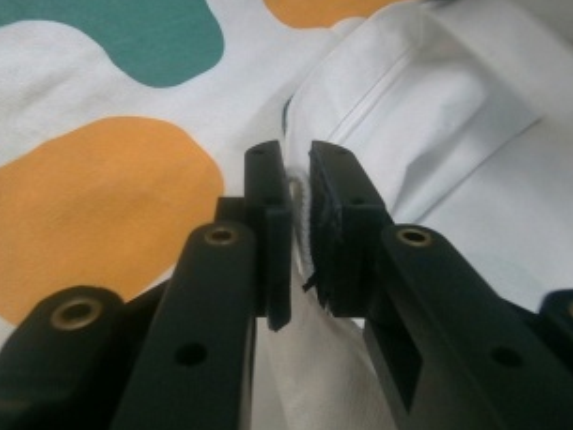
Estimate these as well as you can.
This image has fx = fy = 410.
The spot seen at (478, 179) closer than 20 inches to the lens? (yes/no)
Yes
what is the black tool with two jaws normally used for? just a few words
gripping and picking things up
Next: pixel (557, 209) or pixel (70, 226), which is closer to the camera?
Pixel (70, 226)
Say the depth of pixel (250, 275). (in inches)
Approximately 2.8 inches
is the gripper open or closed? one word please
closed
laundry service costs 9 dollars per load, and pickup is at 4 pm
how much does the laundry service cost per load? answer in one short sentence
it costs 9 dollars per load.
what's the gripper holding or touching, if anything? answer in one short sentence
it's pinching the edge of some white fabric.
